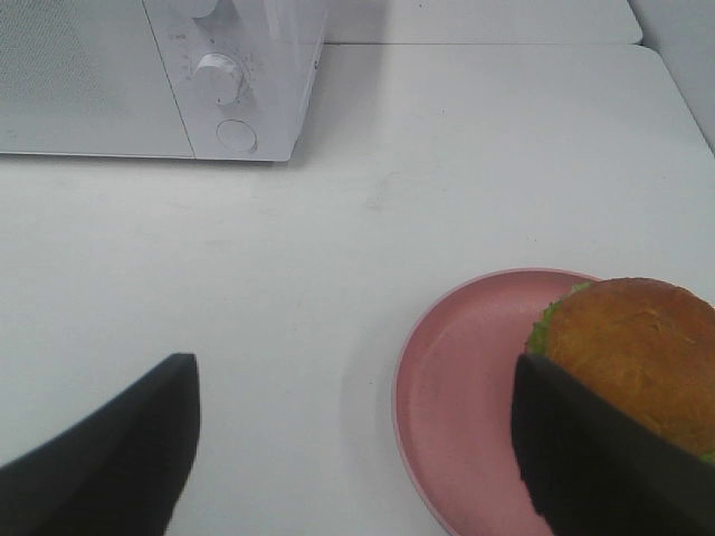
The forward offset of the burger at x=636, y=351 from the gripper's fingertips along the gripper's pointing direction is 0.140 m.
In the photo, the burger at x=636, y=351 is found to the right of the gripper.
The pink plate at x=464, y=391 is positioned to the gripper's right.
The fingertips would draw even with the pink plate at x=464, y=391 after a forward move of 0.213 m.
